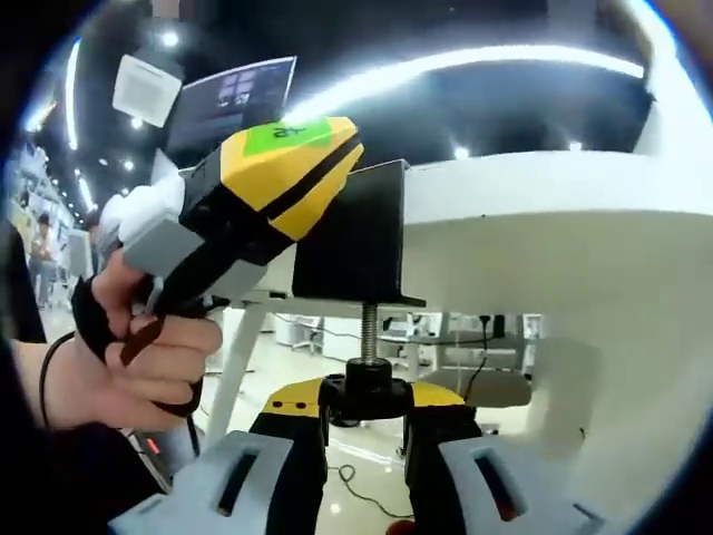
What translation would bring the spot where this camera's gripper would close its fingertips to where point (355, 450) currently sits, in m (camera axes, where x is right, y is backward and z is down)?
(-0.071, -0.764, 0.831)

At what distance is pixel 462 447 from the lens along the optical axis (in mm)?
52

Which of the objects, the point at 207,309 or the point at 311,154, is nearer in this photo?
the point at 311,154

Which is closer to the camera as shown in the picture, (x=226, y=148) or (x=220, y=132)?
(x=226, y=148)

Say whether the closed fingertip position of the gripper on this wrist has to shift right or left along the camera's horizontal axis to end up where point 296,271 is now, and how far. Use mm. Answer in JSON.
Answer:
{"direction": "left", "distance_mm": 42}

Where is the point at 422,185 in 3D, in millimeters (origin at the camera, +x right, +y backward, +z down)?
(20, -79, -29)

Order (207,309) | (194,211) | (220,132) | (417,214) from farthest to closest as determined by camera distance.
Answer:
(220,132), (207,309), (417,214), (194,211)

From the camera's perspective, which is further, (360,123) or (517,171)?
(360,123)

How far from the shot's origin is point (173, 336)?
79 millimetres

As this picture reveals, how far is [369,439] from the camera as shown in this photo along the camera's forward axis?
1023mm

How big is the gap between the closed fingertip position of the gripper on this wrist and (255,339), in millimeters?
495

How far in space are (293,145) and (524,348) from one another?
131.2 centimetres

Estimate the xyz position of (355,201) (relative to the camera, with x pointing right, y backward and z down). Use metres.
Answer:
(-0.005, -0.089, -0.026)

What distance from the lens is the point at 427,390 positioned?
87 millimetres

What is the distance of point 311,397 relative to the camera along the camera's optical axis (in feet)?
0.274

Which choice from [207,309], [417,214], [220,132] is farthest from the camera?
[220,132]

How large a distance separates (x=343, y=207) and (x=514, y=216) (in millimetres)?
63

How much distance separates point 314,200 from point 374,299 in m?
0.043

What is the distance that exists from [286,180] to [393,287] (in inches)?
1.95

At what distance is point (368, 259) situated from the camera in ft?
0.271

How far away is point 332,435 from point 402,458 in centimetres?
41.9

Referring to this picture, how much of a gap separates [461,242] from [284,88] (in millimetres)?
917

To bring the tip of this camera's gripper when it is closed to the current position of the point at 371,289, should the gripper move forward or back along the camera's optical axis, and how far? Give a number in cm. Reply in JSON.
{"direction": "back", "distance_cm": 4.7}

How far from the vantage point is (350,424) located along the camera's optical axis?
46.39 inches

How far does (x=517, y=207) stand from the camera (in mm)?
61

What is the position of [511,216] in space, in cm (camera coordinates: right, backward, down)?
(4.6, -6.4, -1.6)

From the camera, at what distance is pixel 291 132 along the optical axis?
0.065m
